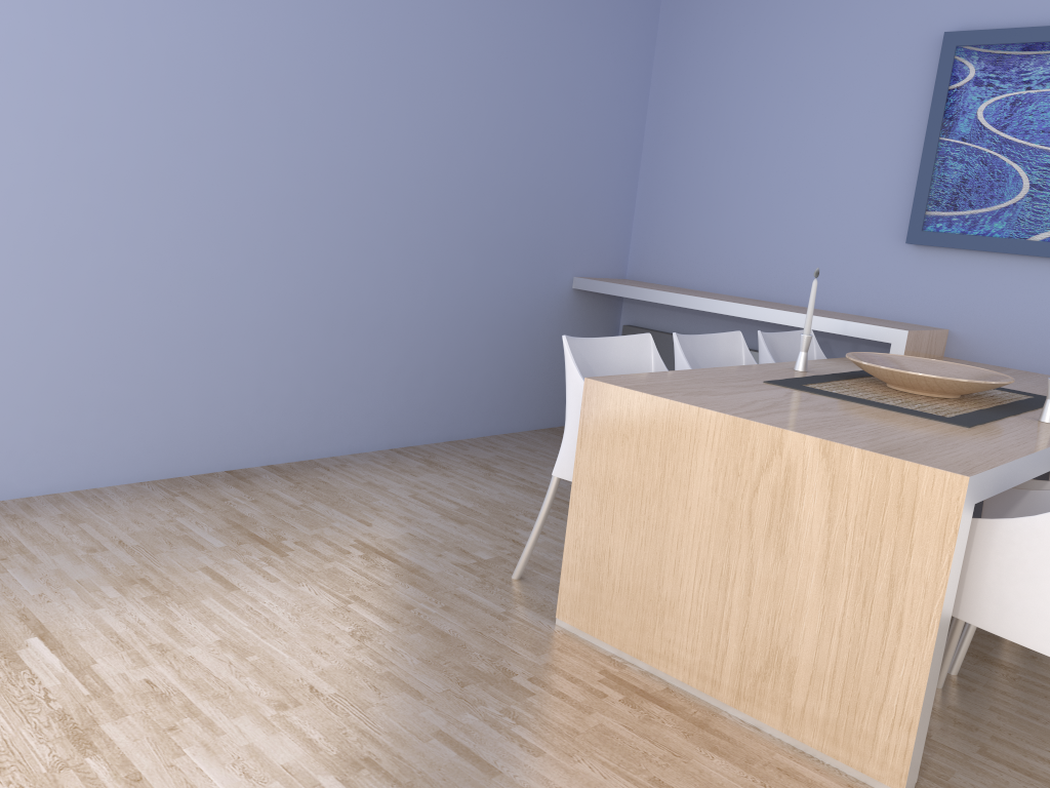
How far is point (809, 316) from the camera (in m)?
3.02
